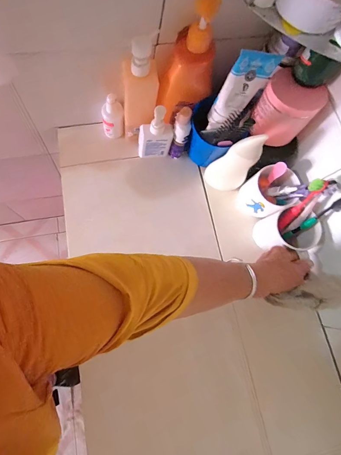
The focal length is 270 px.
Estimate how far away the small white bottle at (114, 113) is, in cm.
57.4
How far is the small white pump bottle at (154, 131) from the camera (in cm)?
53.7
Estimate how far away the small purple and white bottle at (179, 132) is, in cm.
53.4
